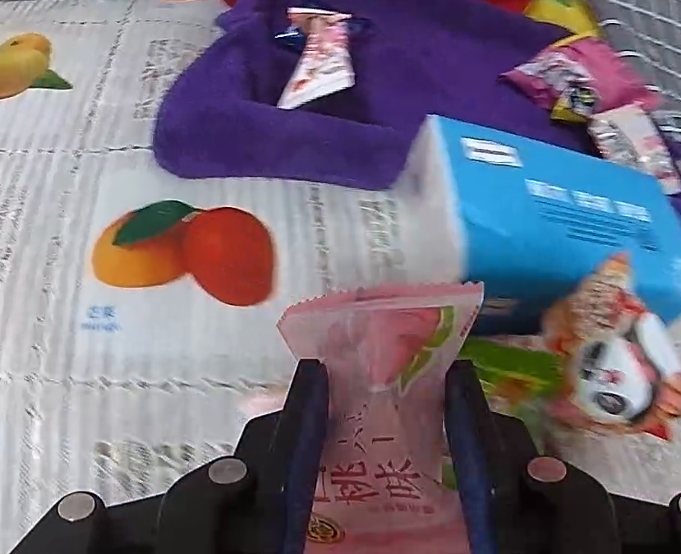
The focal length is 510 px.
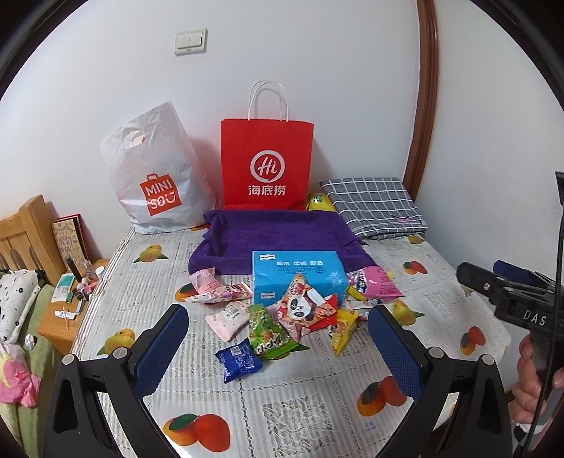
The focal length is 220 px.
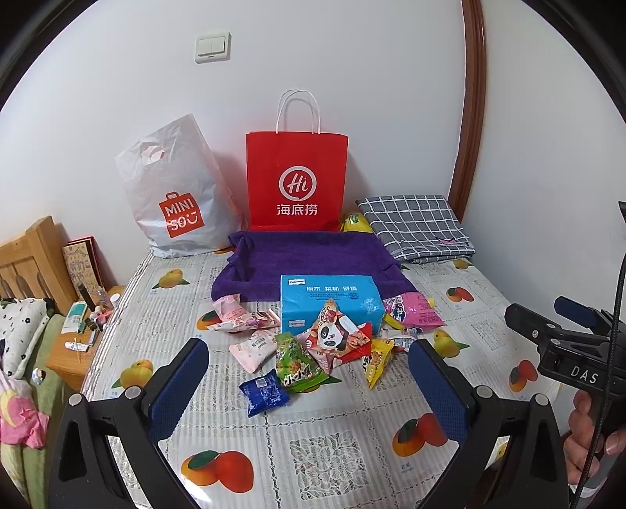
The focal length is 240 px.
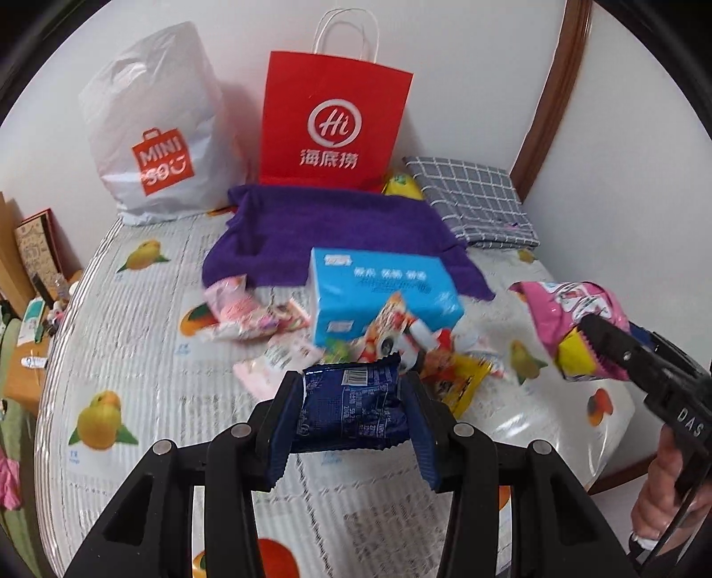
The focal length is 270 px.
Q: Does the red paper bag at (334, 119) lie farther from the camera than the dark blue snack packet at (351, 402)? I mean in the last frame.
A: yes
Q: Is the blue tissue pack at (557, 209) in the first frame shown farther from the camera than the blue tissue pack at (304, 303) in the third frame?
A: no
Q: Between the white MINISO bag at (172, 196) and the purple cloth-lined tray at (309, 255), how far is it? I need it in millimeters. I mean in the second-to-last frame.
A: ~333 mm
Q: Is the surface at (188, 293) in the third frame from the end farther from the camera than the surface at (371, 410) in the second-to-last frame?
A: yes
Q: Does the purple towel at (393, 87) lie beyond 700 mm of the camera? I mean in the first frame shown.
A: no
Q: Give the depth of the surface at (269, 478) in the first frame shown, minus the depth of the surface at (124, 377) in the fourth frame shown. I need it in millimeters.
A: -112 mm
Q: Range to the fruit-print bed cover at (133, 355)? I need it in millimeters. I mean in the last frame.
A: ~209 mm
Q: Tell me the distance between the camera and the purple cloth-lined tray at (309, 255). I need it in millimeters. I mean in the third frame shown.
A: ~548 mm
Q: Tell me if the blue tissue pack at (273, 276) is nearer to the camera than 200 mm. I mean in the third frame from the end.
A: no
